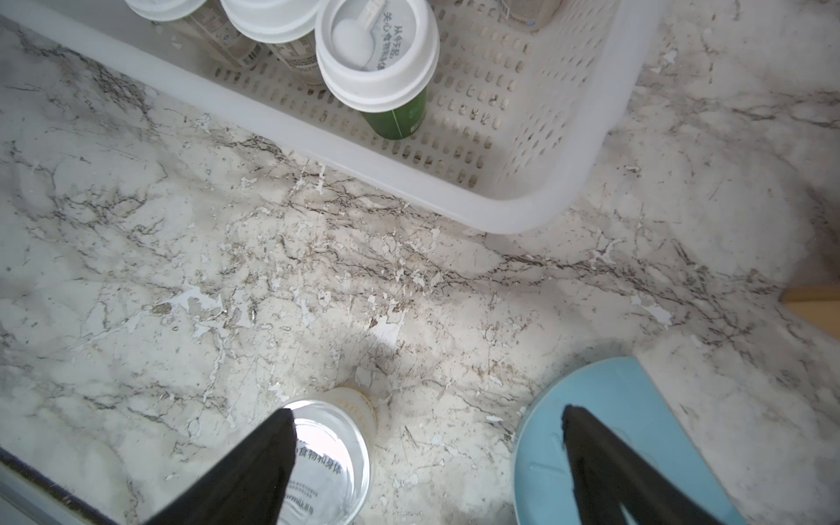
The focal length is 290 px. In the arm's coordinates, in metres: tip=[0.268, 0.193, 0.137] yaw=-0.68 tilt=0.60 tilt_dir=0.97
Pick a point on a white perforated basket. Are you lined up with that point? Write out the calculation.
White perforated basket: pixel (523, 214)
Going straight down, the gripper lands at: (433, 356)
Error right in the image ≈ 0.041 m
Error up in the image ≈ 0.073 m
Image right, in the arm's axes = (cos(yaw), sin(yaw)) = (cos(-0.68), sin(-0.68)) = (0.778, -0.629)
Image up, in the arm's axes = (-sin(yaw), cos(yaw)) = (0.629, 0.778)
Move = error right × image right + error up × image up = 0.041 × (0.778, -0.629) + 0.073 × (0.629, 0.778) = (0.078, 0.031) m
Target = tip + move = (0.268, 0.193) + (0.078, 0.031) = (0.346, 0.224) m
Length of the move = √(0.078² + 0.031²) = 0.084 m
Lined up (within 0.02 m)? 0.084 ≥ 0.02, so no
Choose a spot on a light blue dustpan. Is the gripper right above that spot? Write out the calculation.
Light blue dustpan: pixel (636, 432)
Going straight down, the gripper lands at: (433, 356)
Error right in the image ≈ 0.144 m
Error up in the image ≈ -0.046 m
Image right, in the arm's axes = (cos(yaw), sin(yaw)) = (cos(-0.68), sin(-0.68)) = (0.778, -0.629)
Image up, in the arm's axes = (-sin(yaw), cos(yaw)) = (0.629, 0.778)
Move = error right × image right + error up × image up = 0.144 × (0.778, -0.629) + (-0.046) × (0.629, 0.778) = (0.083, -0.126) m
Target = tip + move = (0.268, 0.193) + (0.083, -0.126) = (0.351, 0.067) m
Length of the move = √(0.083² + (-0.126)²) = 0.151 m
Lined up (within 0.02 m)? 0.151 ≥ 0.02, so no
